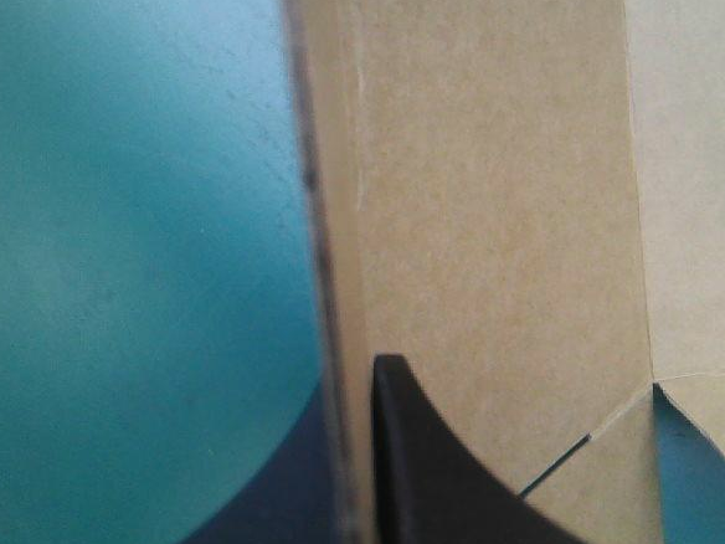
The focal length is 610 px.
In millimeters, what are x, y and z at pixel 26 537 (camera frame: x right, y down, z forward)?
(-191, 150, 360)

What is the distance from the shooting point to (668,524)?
0.310m

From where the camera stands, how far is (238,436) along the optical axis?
343 millimetres

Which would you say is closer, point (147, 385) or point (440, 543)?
point (440, 543)

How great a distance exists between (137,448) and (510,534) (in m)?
0.328

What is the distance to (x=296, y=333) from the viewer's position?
1.117ft

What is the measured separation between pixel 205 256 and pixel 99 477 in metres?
0.137

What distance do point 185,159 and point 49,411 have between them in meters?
0.164

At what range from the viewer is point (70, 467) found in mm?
357

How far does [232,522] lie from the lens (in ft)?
0.225

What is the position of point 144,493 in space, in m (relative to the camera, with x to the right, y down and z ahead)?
(-0.121, 0.123, 0.350)

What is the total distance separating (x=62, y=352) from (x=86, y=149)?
0.390 feet

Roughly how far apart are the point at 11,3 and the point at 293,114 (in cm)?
19.3

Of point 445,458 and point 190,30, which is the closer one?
point 445,458

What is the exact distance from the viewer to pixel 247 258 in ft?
1.135

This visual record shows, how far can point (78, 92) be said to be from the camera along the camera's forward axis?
36.4cm

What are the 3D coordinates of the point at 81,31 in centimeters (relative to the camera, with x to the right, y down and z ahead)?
(-16.9, -14.5, 36.6)

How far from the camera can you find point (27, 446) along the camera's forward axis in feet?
1.186

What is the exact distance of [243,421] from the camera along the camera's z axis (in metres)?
0.343

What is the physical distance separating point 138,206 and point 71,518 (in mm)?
179

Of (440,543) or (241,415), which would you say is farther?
(241,415)
